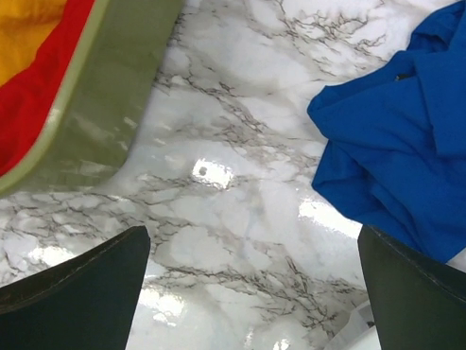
In image coordinates, is the blue cloth at pixel x=448, y=138 located right or left of the olive green bin at pixel x=82, y=143? -> Right
Name the horizontal direction in the image that the yellow t-shirt at pixel x=15, y=4 should be moved to align with the gripper. -> Right
quick one: in the image, would the olive green bin at pixel x=82, y=143 go down or up to get to the yellow t-shirt at pixel x=15, y=4? -> Up
